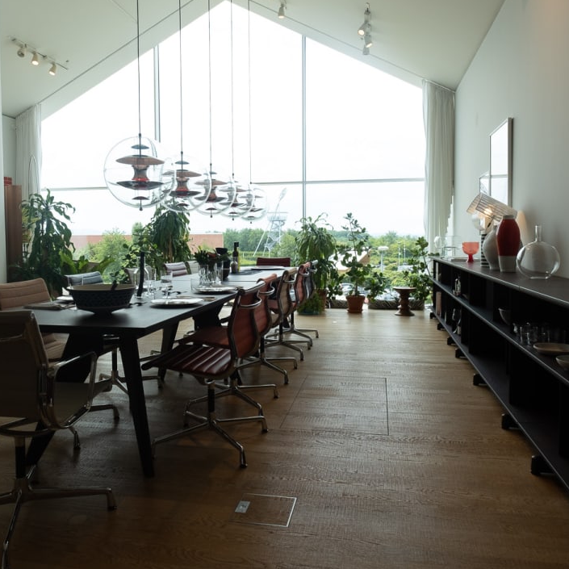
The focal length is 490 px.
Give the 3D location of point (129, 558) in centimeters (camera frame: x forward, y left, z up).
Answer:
(180, 54, -96)

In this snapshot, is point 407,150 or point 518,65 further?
point 407,150

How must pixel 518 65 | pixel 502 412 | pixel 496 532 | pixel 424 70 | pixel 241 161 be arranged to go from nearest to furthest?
pixel 496 532
pixel 502 412
pixel 518 65
pixel 424 70
pixel 241 161

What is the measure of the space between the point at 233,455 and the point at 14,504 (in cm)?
97

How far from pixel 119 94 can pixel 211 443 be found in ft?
26.0

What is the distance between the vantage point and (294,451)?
2.62 metres

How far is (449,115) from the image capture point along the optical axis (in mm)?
7448

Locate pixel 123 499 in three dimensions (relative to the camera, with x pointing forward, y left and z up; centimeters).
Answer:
(220, 68, -92)

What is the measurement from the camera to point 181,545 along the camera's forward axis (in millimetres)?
1855

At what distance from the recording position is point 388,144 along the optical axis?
7934mm

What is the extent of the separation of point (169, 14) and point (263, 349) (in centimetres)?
637

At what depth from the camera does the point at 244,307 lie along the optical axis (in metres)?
2.79

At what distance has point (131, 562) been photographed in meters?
1.78

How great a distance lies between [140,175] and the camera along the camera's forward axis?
302 cm

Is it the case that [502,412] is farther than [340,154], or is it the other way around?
[340,154]

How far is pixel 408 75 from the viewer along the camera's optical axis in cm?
753

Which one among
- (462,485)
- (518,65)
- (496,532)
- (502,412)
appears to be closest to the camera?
(496,532)

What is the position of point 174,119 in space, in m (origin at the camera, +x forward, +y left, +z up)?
(8.81, 1.93, 2.93)

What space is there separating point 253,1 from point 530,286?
6.84m

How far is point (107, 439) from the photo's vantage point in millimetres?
2890

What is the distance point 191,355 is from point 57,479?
860 mm

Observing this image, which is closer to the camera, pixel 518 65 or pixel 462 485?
pixel 462 485

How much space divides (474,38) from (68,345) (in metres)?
5.44
